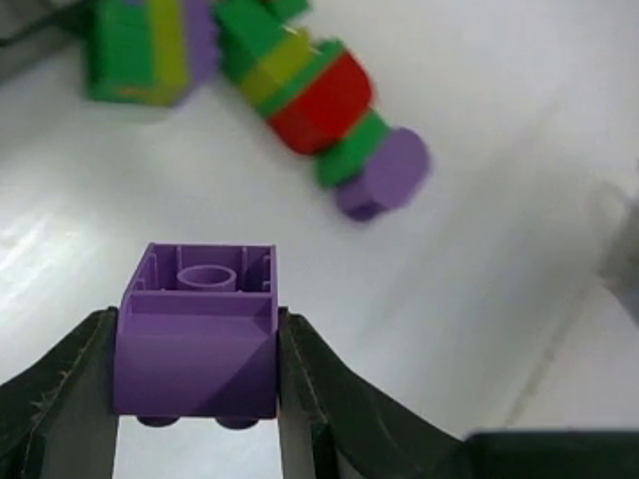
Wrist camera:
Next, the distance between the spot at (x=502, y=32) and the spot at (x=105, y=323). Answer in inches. roughly 21.0 in
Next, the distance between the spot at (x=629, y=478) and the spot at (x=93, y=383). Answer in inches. roughly 3.6 in
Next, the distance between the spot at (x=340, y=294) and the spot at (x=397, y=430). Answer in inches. roughly 13.9 in
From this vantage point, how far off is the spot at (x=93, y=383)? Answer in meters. roughly 0.109 m
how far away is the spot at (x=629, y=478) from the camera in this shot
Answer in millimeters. roughly 35 mm
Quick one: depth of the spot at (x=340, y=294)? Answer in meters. roughly 0.437 m
